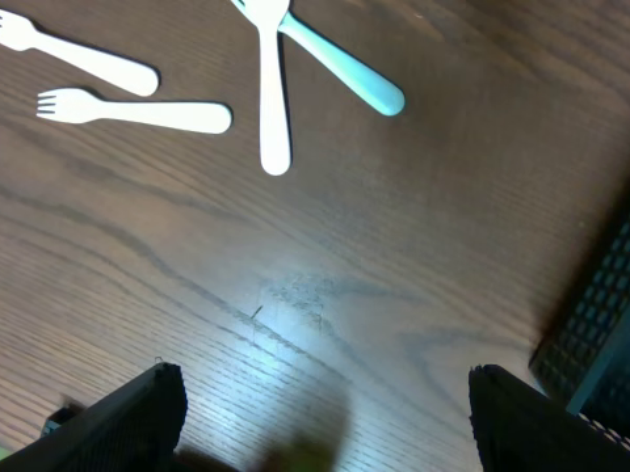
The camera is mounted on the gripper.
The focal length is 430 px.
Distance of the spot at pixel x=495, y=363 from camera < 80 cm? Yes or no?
yes
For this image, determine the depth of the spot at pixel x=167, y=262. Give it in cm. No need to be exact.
Depth: 34 cm.
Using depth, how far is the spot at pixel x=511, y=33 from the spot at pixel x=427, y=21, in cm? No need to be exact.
Somewhere around 6 cm.
